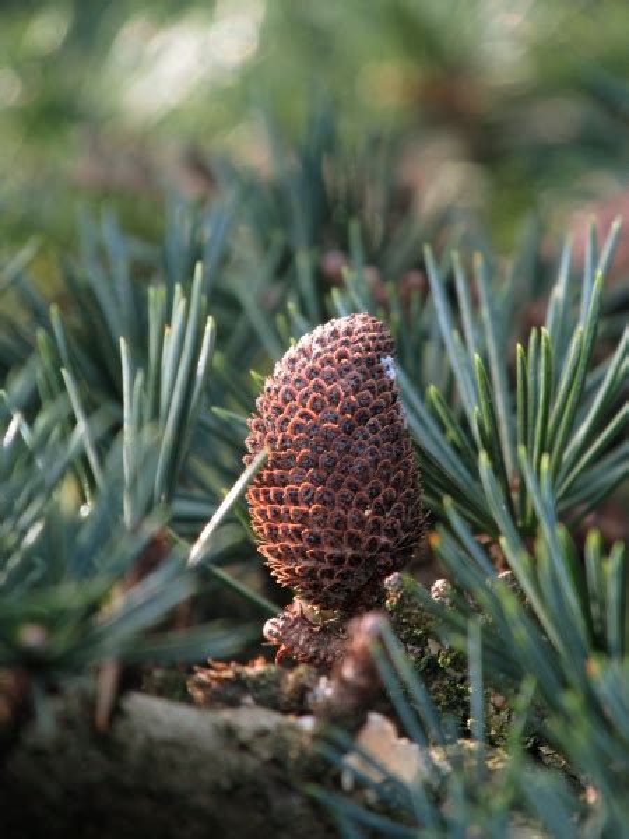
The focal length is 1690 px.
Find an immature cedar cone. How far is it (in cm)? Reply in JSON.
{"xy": [334, 469], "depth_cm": 16.1}
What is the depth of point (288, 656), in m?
0.163
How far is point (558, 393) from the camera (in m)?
0.176
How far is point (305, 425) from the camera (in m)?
0.162
